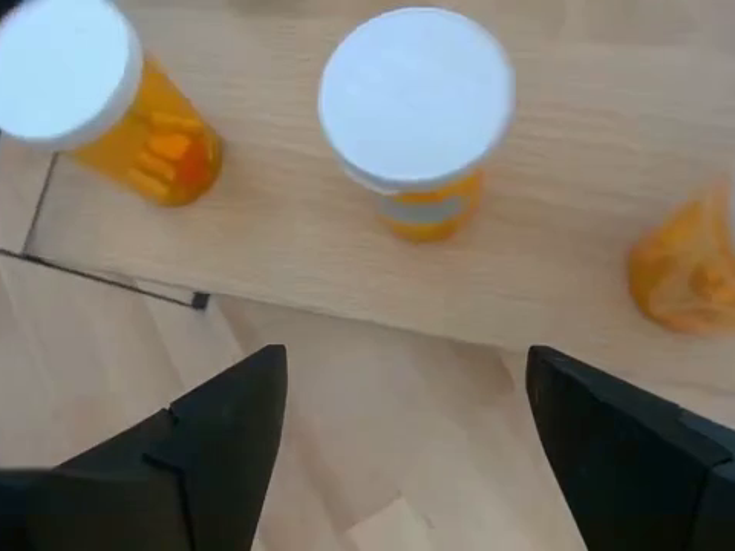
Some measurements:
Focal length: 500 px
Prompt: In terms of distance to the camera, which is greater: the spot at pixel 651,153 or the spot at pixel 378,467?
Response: spot at pixel 378,467

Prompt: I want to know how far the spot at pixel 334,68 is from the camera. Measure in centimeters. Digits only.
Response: 12.0

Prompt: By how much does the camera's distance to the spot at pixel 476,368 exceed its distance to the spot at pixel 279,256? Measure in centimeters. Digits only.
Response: 12.3

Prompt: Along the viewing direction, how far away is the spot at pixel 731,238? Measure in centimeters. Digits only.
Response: 10.1

